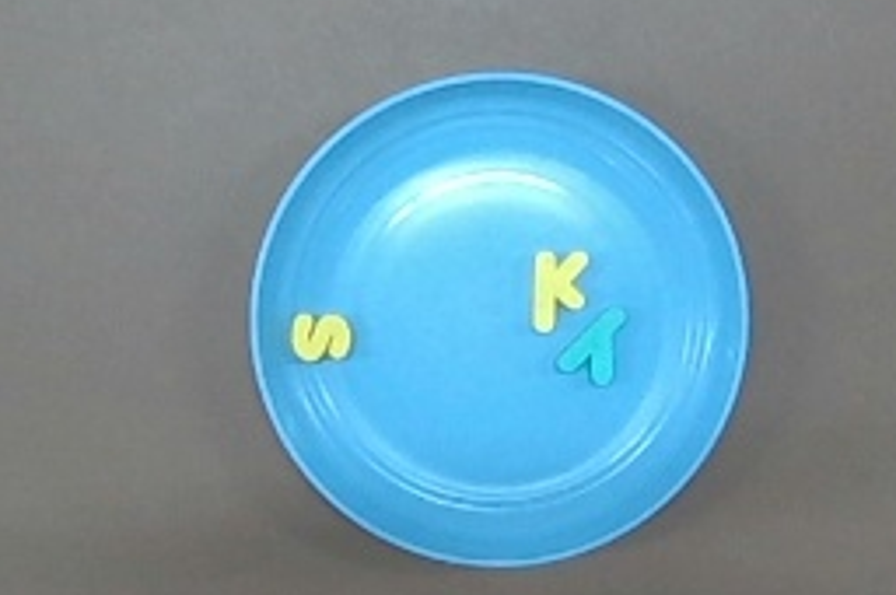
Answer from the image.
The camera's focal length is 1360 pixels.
Question: Teleop here, how wide is the round sky-blue plate so I can set the jaws?
Answer: 20 cm

Question: Please tell me the depth of the round sky-blue plate as seen from the camera.
Answer: 55 cm

